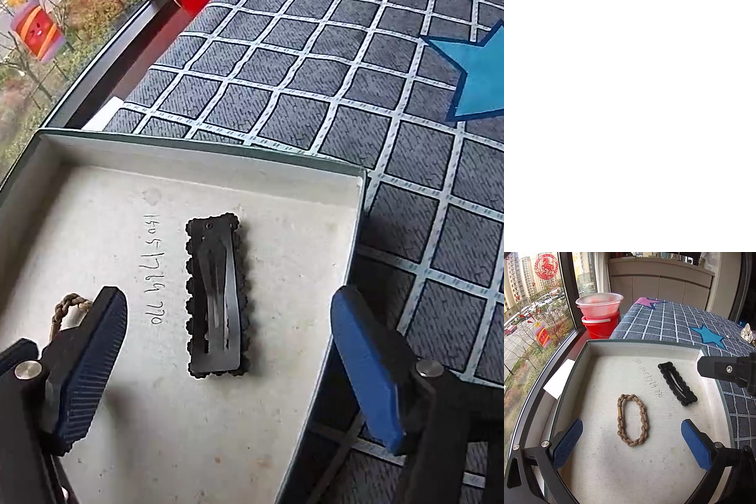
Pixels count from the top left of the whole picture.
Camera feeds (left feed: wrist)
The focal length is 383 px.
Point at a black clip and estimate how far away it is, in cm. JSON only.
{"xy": [215, 303], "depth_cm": 17.1}
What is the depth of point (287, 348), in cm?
16.0
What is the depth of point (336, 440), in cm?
13.5
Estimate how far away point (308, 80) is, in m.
0.241
